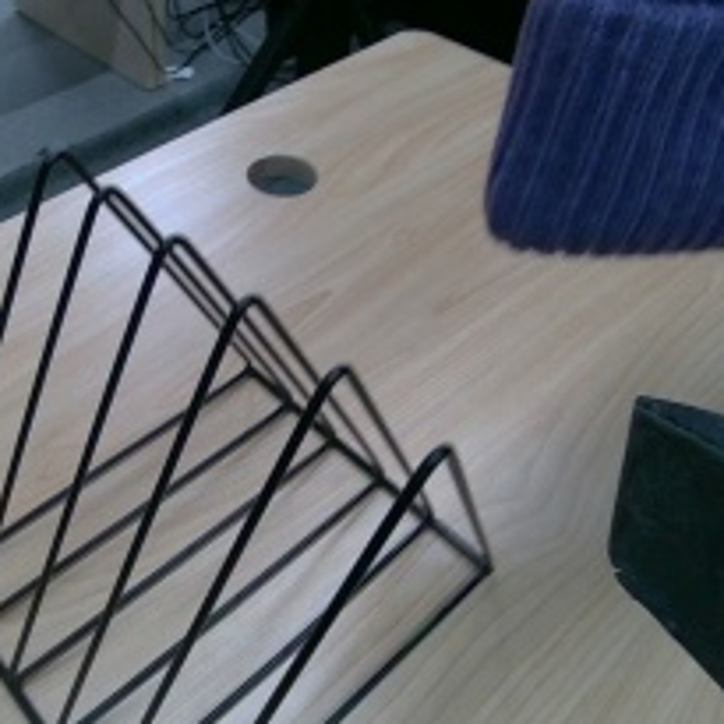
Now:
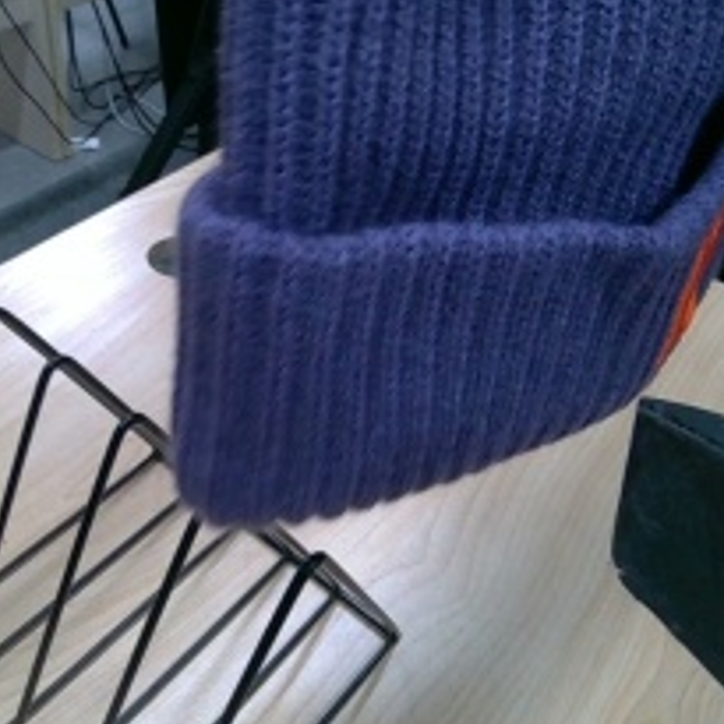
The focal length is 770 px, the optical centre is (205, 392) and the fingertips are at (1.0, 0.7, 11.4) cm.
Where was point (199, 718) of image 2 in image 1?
[284, 629]
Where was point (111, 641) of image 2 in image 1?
[201, 545]
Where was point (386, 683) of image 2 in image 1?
[477, 613]
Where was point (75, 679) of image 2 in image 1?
[163, 581]
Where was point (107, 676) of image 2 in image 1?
[195, 580]
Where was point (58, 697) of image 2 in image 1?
[144, 597]
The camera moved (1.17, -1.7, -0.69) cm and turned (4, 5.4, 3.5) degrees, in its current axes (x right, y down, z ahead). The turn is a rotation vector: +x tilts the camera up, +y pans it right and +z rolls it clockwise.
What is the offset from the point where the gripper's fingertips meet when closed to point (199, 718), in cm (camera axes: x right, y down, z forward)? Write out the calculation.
Match in image 1: (284, 629)
Lens distortion: small
Without the rotation = (284, 629) rotated by (-4, -5.4, -3.5) degrees = (228, 684)
Shift in y = 684 - 718 = -34 px
Pixels from centre = 684 - 392 = 292 px
Depth = (focal length × move down - pixels from centre × move ahead) / shift = (770 × (-1.7) - 292 × (-0.69)) / (-34) = (-1309 - (-201.48)) / (-34) = -1107.52 / (-34) = 32.6 cm
Right of the camera = (x - centre x) × depth / focal length = (199 - 205) × 32.6 / 770 = -0.3 cm
Down from the camera = (y - centre y) × depth / focal length = (718 - 392) × 32.6 / 770 = 13.8 cm
From the fingertips = (right, down, depth) - fingertips = (-0.3, 13.8, 32.6) - (1.0, 0.7, 11.4) = (-1.3, 13.1, 21.2) cm
If I closed now, would that point be between the fingertips? no
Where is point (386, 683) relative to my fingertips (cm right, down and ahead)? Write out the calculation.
Match in image 1: (477, 613)
Lens distortion: small
Without the rotation = (477, 613) rotated by (-4, -5.4, -3.5) degrees = (417, 650)
Shift in y = 650 - 683 = -33 px
Pixels from centre = 650 - 392 = 258 px
Depth = (focal length × move down - pixels from centre × move ahead) / shift = (770 × (-1.7) - 258 × (-0.69)) / (-33) = (-1309 - (-178.02)) / (-33) = -1130.98 / (-33) = 34.3 cm
Right of the camera = (x - centre x) × depth / focal length = (386 - 205) × 34.3 / 770 = 8.1 cm
Down from the camera = (y - centre y) × depth / focal length = (683 - 392) × 34.3 / 770 = 13.0 cm
From the fingertips = (right, down, depth) - fingertips = (8.1, 13.0, 34.3) - (1.0, 0.7, 11.4) = (7.1, 12.3, 22.9) cm
If I closed now, would that point be between the fingertips? no
